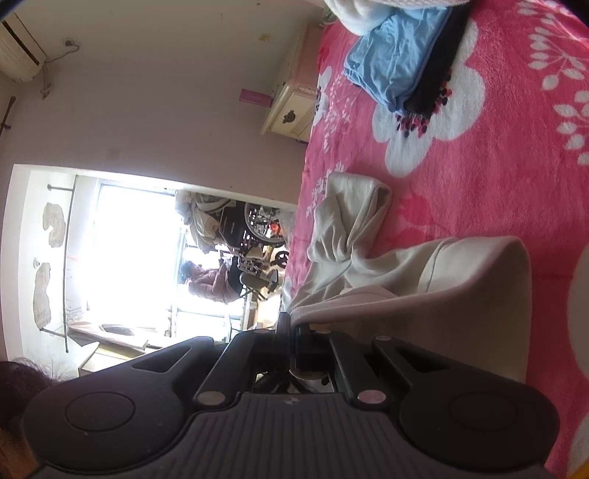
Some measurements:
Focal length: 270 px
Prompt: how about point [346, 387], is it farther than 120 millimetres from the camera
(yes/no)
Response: No.

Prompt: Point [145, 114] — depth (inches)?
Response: It's 53.4 inches away.

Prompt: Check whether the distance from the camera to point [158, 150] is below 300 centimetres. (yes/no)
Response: Yes.

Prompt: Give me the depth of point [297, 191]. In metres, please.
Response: 1.696 metres, roughly.

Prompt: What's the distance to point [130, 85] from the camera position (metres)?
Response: Approximately 1.288 metres.

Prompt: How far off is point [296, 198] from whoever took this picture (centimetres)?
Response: The camera is 169.9 centimetres from point [296, 198].

